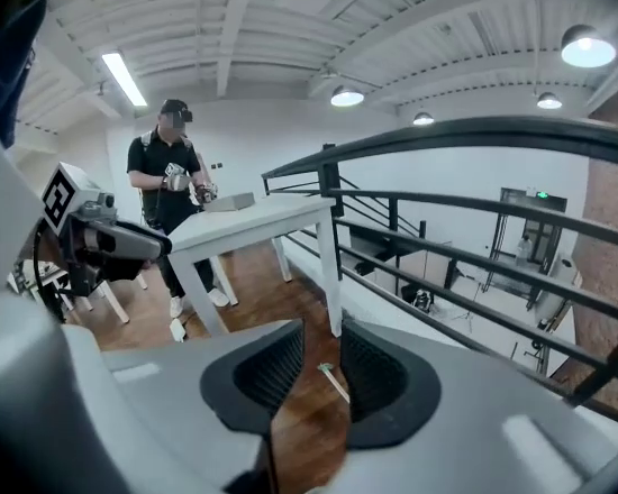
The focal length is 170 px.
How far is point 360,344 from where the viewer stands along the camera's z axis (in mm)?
81

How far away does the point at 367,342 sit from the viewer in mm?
75

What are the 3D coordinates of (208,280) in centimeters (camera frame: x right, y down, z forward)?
(-83.5, 27.6, 131.3)

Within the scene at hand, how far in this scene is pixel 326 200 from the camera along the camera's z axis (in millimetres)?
601

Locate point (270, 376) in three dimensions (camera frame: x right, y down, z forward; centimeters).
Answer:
(-2.1, 6.7, 7.7)

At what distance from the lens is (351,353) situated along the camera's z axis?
8.9 cm

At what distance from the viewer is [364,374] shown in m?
0.08

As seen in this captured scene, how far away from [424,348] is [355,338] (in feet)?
0.12

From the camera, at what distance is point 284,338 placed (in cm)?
8.6

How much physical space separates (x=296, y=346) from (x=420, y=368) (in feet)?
0.22

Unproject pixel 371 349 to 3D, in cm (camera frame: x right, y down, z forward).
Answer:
(2.9, 5.0, 7.2)

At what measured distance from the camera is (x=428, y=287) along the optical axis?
545 millimetres

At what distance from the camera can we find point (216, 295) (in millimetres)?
1322

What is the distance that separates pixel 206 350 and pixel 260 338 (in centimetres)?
2.7

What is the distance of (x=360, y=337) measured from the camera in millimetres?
81

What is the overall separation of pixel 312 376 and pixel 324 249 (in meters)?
0.61
